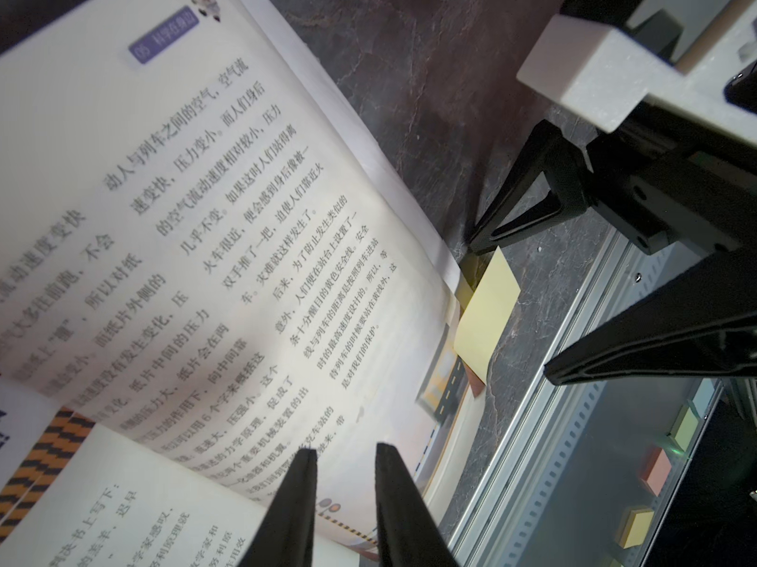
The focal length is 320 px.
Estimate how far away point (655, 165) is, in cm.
14.2
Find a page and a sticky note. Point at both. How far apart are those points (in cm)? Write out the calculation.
Page: at (142, 221), depth ≈ 9.6 cm
Sticky note: at (485, 308), depth ≈ 21.8 cm
Offset in the image plane ≈ 16.1 cm
Depth offset = 21.8 - 9.6 = 12.2 cm
Distance = sqrt(offset in the image plane^2 + depth offset^2) = sqrt(16.1^2 + 12.2^2) = 20.2 cm
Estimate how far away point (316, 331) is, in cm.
13.4
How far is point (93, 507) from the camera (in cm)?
11.9
